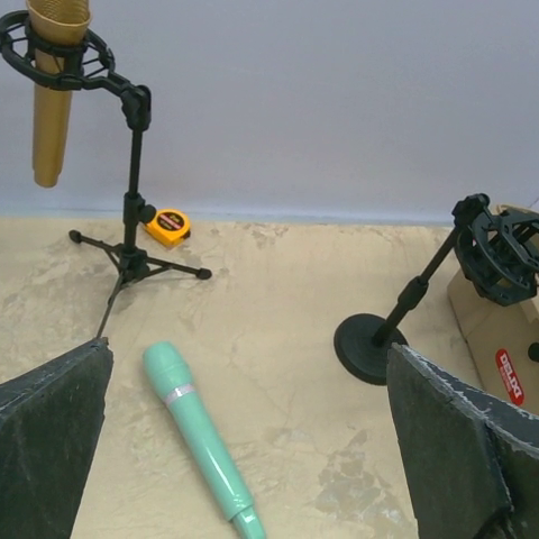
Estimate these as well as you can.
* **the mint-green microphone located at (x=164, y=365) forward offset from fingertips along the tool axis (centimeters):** 19.7
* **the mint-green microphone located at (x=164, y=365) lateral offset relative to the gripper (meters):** 0.114 to the left
